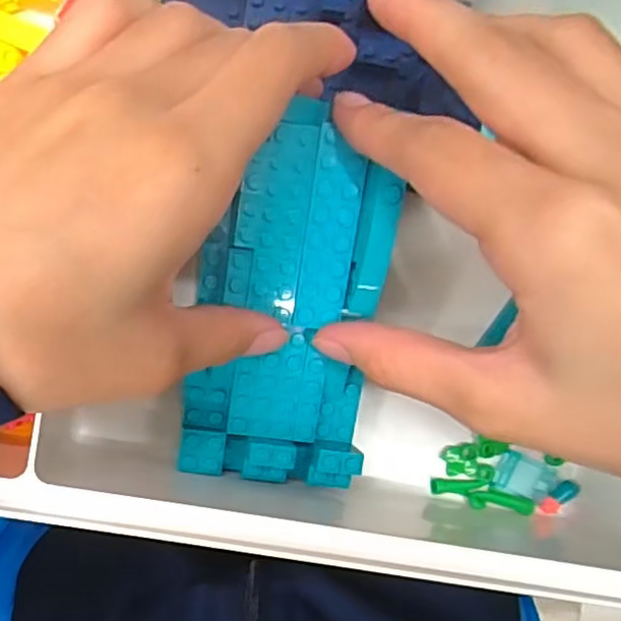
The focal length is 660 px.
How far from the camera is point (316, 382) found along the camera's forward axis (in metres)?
0.235

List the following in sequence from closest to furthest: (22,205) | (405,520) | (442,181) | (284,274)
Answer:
(22,205) → (442,181) → (284,274) → (405,520)

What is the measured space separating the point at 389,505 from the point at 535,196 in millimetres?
140

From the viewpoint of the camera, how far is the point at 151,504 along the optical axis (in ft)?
0.592

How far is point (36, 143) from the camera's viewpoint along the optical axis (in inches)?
5.98

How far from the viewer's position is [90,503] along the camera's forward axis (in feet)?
0.573

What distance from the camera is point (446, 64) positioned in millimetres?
196

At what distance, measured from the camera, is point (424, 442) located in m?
0.273

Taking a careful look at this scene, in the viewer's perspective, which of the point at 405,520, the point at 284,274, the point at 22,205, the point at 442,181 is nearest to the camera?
the point at 22,205

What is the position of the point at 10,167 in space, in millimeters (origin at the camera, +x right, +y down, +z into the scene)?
(-70, -33, 149)

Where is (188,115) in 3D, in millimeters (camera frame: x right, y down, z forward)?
(-29, -43, 156)

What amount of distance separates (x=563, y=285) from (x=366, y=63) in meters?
0.128

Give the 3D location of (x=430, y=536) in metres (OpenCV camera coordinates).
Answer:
(0.047, 0.093, 0.268)

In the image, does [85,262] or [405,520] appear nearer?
[85,262]

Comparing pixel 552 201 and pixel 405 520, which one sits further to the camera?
pixel 405 520

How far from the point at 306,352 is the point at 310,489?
0.167 ft

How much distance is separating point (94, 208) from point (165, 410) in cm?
12.1

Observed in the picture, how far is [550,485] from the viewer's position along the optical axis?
27.6cm

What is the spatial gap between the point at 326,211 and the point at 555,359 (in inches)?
3.43

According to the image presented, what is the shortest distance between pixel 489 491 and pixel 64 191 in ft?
0.676

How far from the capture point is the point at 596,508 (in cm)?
27.1

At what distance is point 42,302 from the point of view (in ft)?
0.468
